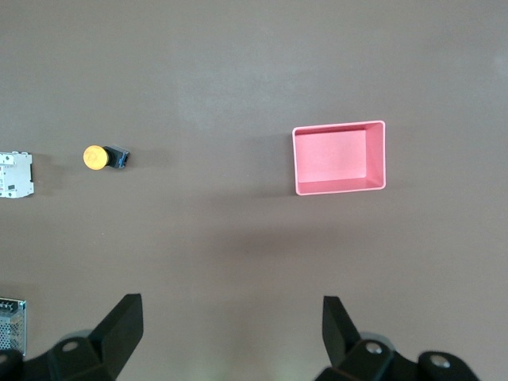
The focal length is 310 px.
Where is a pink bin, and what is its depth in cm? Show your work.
Location: (339, 158)
Endpoints: (294, 161), (384, 154)
Apparent span = sqrt((384 - 294)^2 + (161 - 154)^2) = 90 px
Real span: about 15.0 cm
Distance = focal length * real span / apparent span = 310 * 15.0 / 90 = 51.7 cm
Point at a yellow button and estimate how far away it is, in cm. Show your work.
Location: (96, 158)
Endpoints: (86, 148), (104, 166)
Apparent span = sqrt((104 - 86)^2 + (166 - 148)^2) = 25 px
Real span: about 3.9 cm
Distance = focal length * real span / apparent span = 310 * 3.9 / 25 = 48.4 cm
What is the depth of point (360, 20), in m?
0.512
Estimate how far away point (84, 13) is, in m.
0.521
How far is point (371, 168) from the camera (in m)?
0.535
